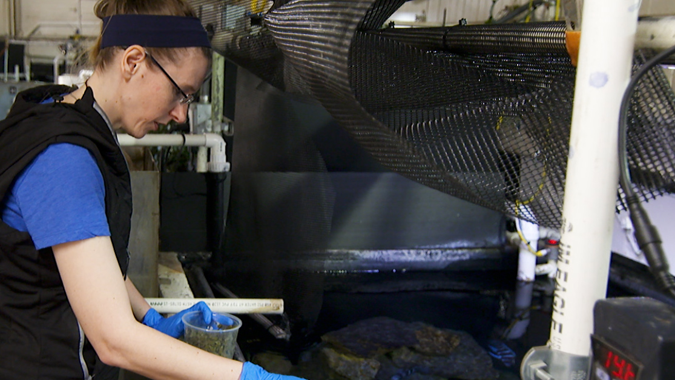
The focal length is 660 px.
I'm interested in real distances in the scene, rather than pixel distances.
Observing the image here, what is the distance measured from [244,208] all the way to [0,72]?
233 inches

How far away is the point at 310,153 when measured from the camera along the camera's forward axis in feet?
12.3

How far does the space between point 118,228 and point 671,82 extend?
3.16m

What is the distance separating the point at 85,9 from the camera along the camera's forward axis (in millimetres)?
9826

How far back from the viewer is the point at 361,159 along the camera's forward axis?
407 cm

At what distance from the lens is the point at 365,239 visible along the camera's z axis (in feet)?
13.7

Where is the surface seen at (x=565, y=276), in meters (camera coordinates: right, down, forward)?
(0.26, 0.10, 0.79)

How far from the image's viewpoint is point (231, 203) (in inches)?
144

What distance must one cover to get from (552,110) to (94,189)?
79 centimetres

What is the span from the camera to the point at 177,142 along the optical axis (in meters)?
3.16

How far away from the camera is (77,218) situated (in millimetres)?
1056

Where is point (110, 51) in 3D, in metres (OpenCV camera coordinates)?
(-0.48, -0.29, 1.37)

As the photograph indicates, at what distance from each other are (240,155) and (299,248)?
69cm

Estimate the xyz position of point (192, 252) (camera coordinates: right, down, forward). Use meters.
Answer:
(-0.80, 0.34, 3.58)

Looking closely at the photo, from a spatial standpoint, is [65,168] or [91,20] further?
[91,20]

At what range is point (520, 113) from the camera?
49.1 inches

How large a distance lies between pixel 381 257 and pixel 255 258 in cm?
89

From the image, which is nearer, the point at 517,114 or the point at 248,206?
the point at 517,114

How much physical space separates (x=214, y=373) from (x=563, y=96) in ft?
2.55

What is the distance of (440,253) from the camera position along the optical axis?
4.38 m

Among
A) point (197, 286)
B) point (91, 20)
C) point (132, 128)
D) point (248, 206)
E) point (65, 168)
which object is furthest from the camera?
point (91, 20)

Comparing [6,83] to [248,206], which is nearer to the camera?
[248,206]

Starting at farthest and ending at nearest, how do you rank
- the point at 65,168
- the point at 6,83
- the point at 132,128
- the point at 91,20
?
the point at 91,20 → the point at 6,83 → the point at 132,128 → the point at 65,168
